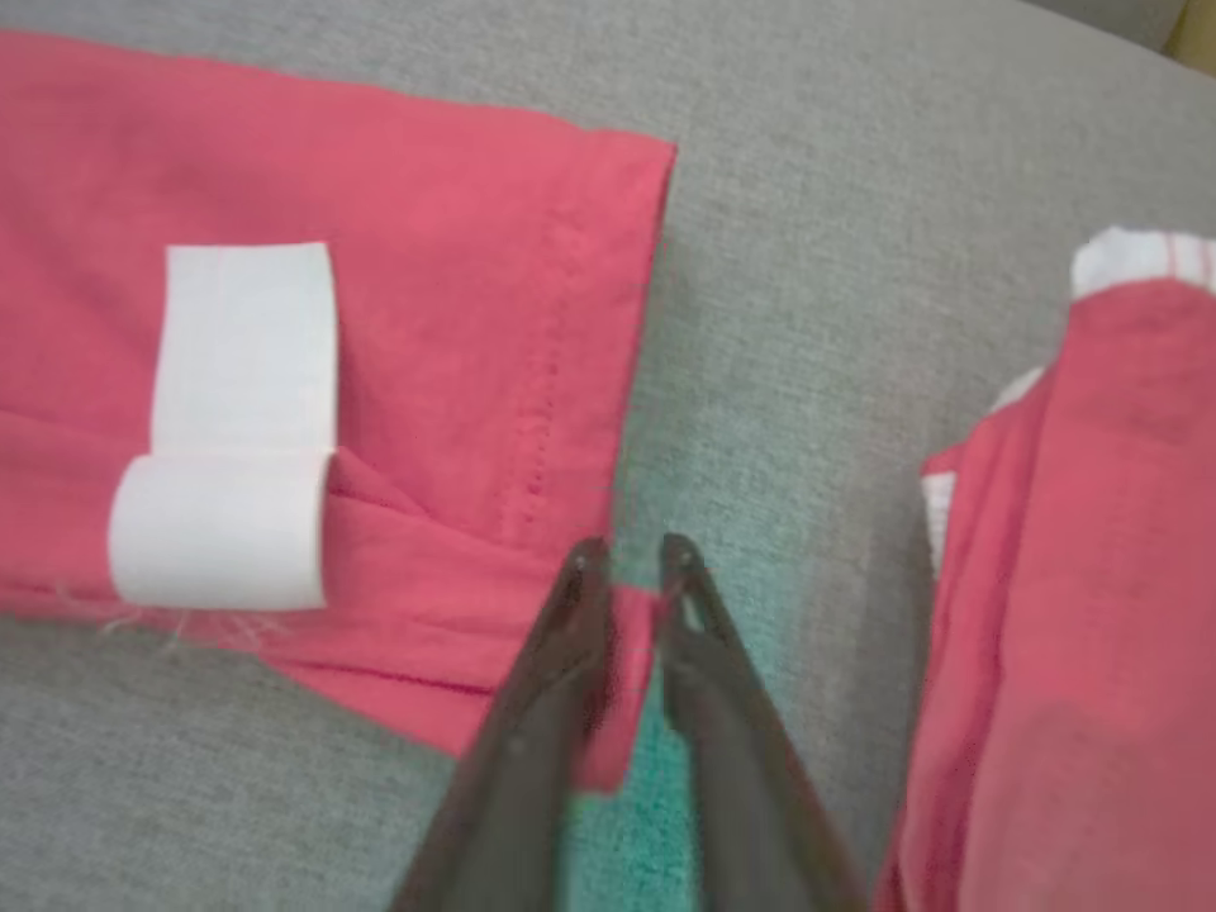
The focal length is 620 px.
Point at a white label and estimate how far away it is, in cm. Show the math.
Position in the image: (243, 417)
Edge pixels: (151, 418), (336, 433)
Size in the image = sqrt((336 - 151)^2 + (433 - 418)^2) = 186 px
Real size: about 3.1 cm
Depth = focal length * real size / size in the image = 620 * 3.1 / 186 = 10.3 cm
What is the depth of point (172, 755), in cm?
10.1
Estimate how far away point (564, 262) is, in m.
0.110
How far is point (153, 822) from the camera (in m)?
0.098
